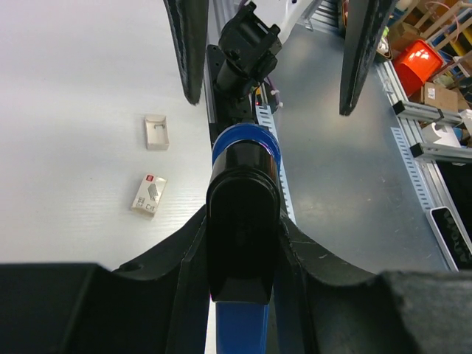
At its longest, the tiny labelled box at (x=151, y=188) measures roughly 5 centimeters.
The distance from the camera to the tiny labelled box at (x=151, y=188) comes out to 38 centimeters.
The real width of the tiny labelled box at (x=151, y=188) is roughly 3 centimeters.
